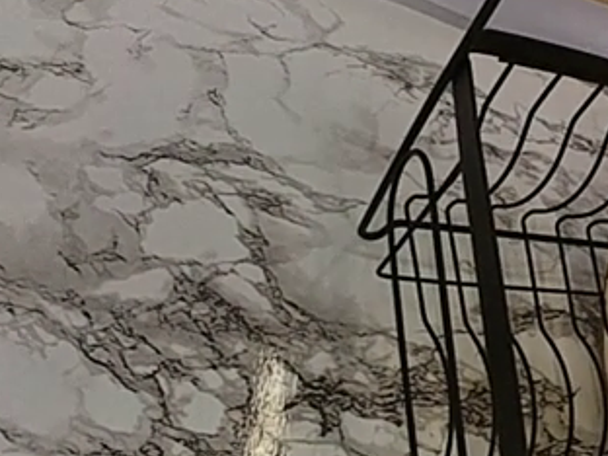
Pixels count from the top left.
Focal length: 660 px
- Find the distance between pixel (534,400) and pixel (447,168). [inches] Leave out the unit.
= 6.3
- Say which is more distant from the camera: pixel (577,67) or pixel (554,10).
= pixel (554,10)
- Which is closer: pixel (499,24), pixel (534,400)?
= pixel (534,400)
